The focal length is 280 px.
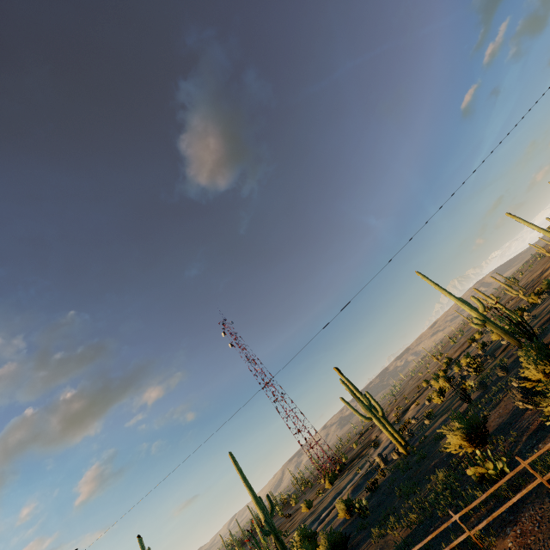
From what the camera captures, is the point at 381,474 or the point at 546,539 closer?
the point at 546,539

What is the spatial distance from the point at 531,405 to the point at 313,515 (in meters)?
42.9

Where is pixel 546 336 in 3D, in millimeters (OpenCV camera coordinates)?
(21752, 4930, 22062)

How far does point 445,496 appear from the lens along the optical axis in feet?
39.5

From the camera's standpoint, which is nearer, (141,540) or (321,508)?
(141,540)

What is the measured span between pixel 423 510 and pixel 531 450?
6.18 m

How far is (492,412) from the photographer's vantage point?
55.2 feet

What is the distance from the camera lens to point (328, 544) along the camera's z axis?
15688mm

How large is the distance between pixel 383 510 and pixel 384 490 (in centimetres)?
395

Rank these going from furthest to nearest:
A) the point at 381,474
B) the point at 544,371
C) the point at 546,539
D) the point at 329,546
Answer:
the point at 381,474 → the point at 329,546 → the point at 544,371 → the point at 546,539

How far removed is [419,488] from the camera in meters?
15.3

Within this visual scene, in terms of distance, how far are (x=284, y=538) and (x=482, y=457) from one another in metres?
54.2

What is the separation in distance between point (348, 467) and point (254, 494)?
56341 mm

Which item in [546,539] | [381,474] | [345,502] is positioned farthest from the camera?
[381,474]

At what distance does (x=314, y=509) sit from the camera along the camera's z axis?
168 ft

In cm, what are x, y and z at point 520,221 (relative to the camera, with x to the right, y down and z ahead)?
(2576, -564, 2888)

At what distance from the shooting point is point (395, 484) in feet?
65.7

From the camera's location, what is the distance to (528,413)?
503 inches

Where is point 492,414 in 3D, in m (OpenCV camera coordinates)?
(13.12, 8.41, 16.56)

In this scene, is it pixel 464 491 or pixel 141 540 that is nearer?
pixel 464 491

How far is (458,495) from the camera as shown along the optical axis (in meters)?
11.5

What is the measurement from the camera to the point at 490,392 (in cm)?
2098

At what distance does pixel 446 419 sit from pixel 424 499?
45.9ft
